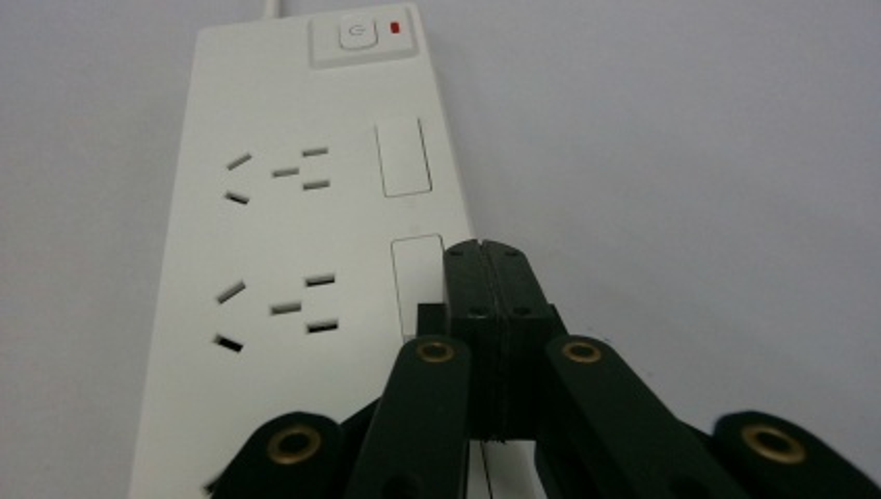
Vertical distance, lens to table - 13 cm
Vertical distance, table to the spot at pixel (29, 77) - 0 cm
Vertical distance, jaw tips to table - 3 cm
